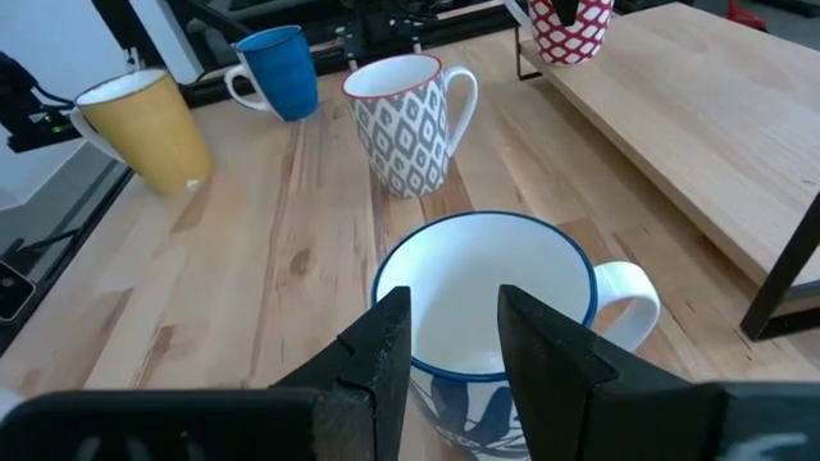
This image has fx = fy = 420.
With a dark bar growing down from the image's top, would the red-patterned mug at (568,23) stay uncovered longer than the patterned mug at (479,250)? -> no
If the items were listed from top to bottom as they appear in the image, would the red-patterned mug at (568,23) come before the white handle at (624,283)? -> yes
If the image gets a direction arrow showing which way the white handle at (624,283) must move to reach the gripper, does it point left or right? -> left
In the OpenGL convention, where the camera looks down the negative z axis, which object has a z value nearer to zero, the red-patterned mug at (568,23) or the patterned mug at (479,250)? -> the patterned mug
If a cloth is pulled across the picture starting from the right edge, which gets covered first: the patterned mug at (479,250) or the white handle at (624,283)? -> the white handle
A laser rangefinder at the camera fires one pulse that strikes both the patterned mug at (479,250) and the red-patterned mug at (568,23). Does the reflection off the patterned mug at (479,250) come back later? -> no
